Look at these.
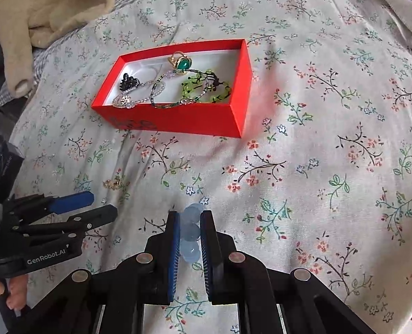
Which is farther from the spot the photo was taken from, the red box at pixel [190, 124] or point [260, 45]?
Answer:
Point [260, 45].
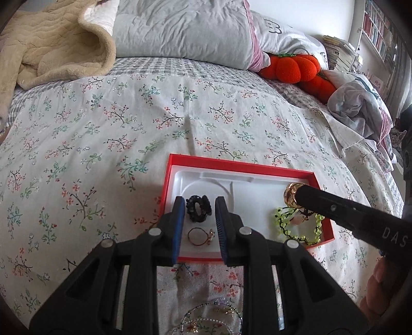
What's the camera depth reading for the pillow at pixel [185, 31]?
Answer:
0.423 m.
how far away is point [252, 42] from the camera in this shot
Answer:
0.453 m.
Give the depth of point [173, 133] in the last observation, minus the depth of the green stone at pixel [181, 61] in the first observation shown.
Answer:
0.060 m.
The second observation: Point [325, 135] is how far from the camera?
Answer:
0.357 m.
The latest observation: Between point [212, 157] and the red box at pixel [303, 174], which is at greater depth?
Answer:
Point [212, 157].
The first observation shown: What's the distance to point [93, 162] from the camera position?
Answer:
0.268 m.
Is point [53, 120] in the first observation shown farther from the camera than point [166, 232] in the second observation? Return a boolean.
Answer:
True
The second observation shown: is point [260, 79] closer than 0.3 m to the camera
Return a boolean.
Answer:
False
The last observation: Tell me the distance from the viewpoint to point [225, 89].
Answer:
0.339 m.
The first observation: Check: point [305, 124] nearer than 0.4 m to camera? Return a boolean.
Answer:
True
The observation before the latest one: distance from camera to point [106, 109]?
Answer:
0.222 m.
